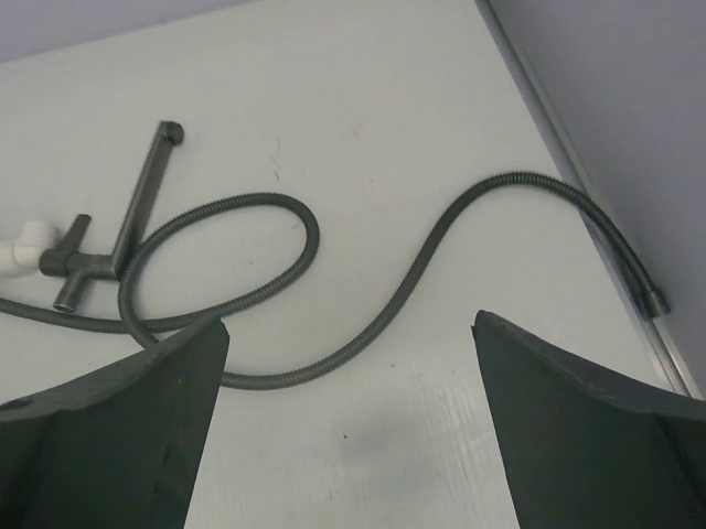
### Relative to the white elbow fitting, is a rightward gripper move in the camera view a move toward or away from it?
Away from.

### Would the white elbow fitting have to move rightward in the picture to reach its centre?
Yes.

